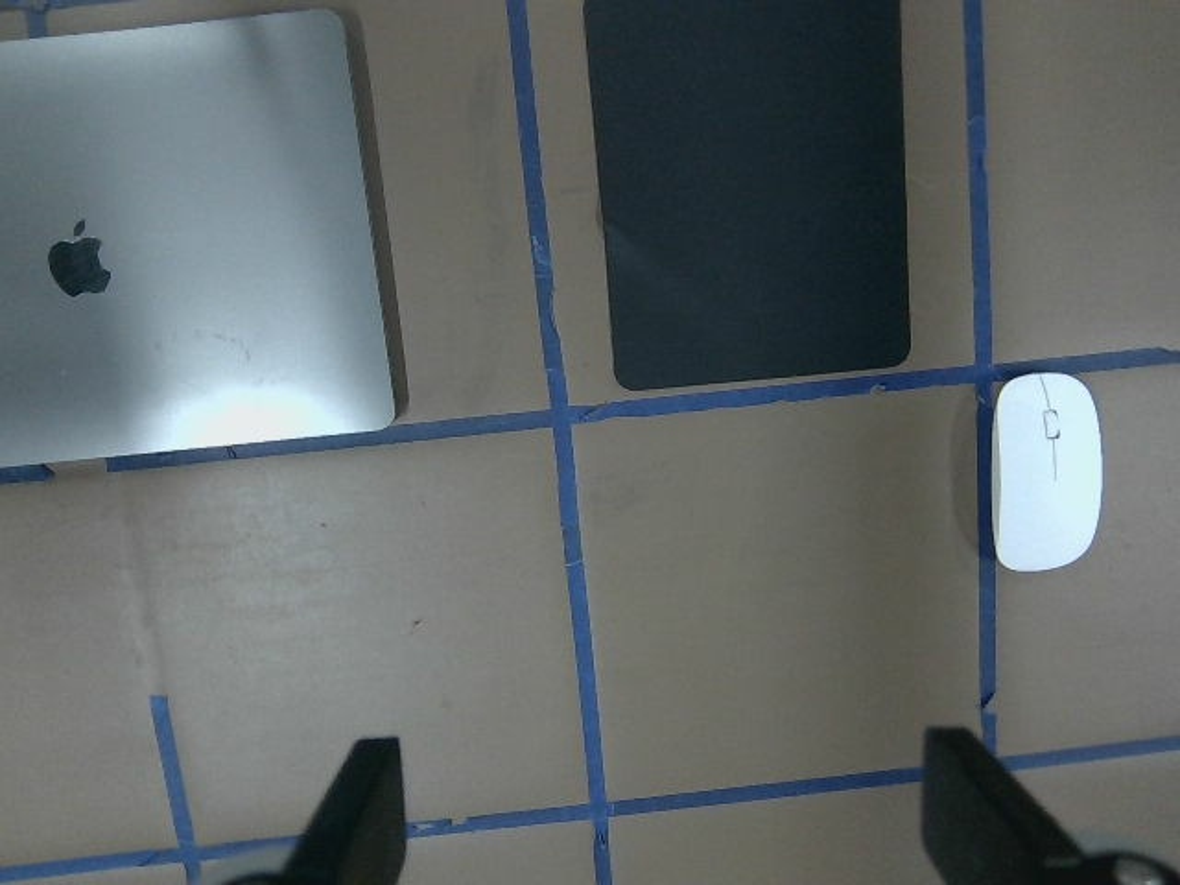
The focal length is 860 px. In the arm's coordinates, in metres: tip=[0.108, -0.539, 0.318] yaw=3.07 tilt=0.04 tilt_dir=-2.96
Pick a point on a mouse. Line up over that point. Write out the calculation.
Mouse: at (1046, 434)
Going straight down, the gripper lands at: (596, 486)
Offset right in the image ~ 0.252 m
Offset up in the image ~ 0.024 m
Image right, in the arm's axes = (cos(yaw), sin(yaw)) = (cos(3.07), sin(3.07)) = (-0.997, 0.072)
Image up, in the arm's axes = (-sin(yaw), cos(yaw)) = (-0.072, -0.997)
Move = offset right * image right + offset up * image up = 0.252 * (-0.997, 0.072) + 0.024 * (-0.072, -0.997) = (-0.253, -0.006) m
Goal = tip + move = (0.108, -0.539) + (-0.253, -0.006) = (-0.145, -0.545) m
Length of the move = sqrt((-0.253)**2 + (-0.006)**2) = 0.253 m
Already lined up (within 0.02 m)? 0.253 >= 0.02, so no
